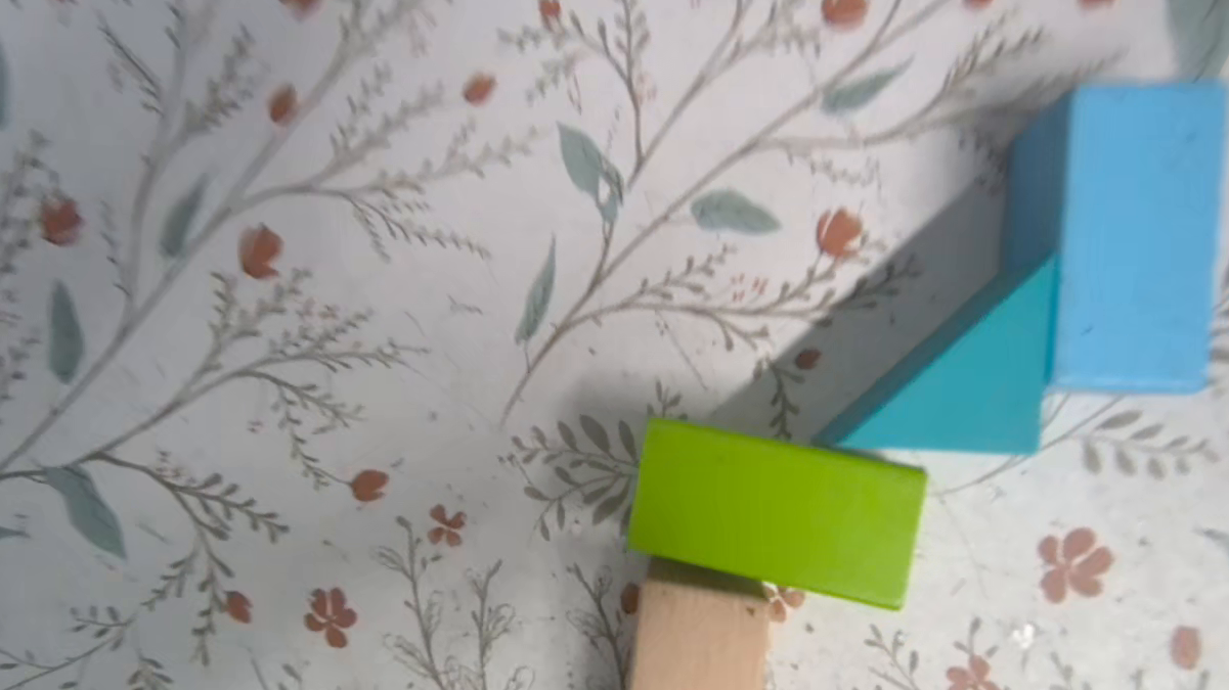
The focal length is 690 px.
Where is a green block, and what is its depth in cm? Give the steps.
Pixel: (797, 517)
Endpoints: (637, 482), (914, 540)
Apparent size = √((914 - 637)² + (540 - 482)²) = 283 px
Physical size ≈ 5.8 cm
Depth = focal length × physical size / apparent size = 690 × 5.8 / 283 = 14.1 cm
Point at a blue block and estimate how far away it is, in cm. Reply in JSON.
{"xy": [1117, 164], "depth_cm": 13.6}
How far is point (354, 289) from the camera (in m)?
0.20
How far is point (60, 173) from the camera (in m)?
0.22
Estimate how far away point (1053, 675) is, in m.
0.16
